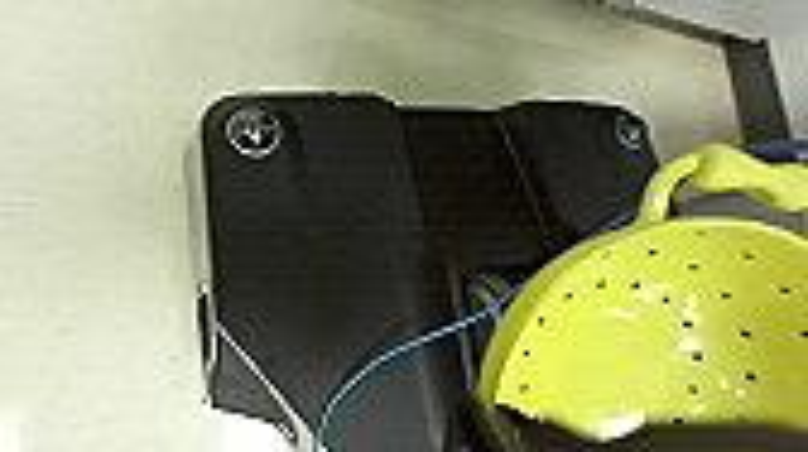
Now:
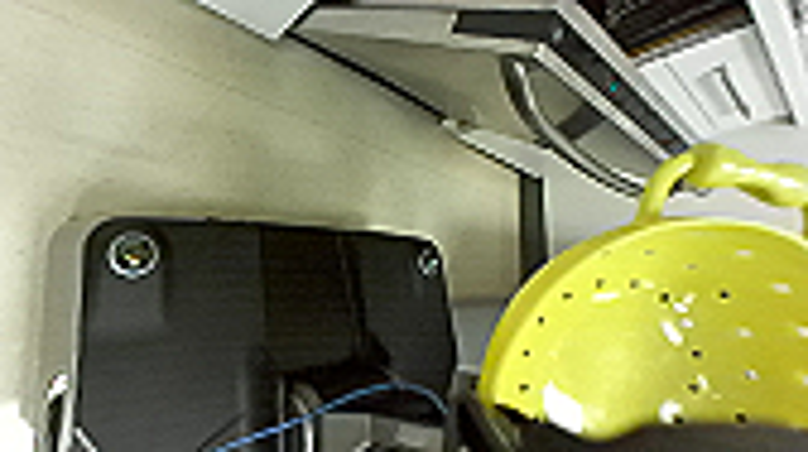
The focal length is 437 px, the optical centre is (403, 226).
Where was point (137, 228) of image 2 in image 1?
[251, 104]
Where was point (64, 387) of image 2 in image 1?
[207, 289]
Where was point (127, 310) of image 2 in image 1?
[256, 193]
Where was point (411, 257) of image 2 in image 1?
[601, 126]
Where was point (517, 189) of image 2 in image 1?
[724, 66]
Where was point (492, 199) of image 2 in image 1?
[691, 82]
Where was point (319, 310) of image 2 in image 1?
[488, 197]
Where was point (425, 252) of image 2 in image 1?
[620, 119]
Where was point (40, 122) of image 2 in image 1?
[176, 62]
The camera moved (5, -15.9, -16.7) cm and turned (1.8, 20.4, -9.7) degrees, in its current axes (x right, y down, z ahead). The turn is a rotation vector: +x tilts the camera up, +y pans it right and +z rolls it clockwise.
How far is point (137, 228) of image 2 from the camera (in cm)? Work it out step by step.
Match in image 1: (251, 104)
Lens distortion: small
Without the rotation = (251, 104) rotated by (-1.8, -20.4, 9.7) degrees = (75, 51)
Parallax in y = 51 − 228 = -177 px
Pixels from centre = 51 − 226 = -175 px
Depth = (focal length × move down − pixels from centre × move ahead) ÷ parallax = (437 × (-15.9) − (-175) × (-16.7)) ÷ (-177) = (-6948.3 − 2922.5) ÷ (-177) = -9870.8 ÷ (-177) = 55.8 cm
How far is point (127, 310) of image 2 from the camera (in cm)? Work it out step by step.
Match in image 1: (256, 193)
Lens distortion: small
Without the rotation = (256, 193) rotated by (-1.8, -20.4, 9.7) degrees = (60, 157)
Parallax in y = 157 − 310 = -153 px
Pixels from centre = 157 − 226 = -69 px
Depth = (focal length × move down − pixels from centre × move ahead) ÷ parallax = (437 × (-15.9) − (-69) × (-16.7)) ÷ (-153) = (-6948.3 − 1152.3) ÷ (-153) = -8100.6 ÷ (-153) = 52.9 cm
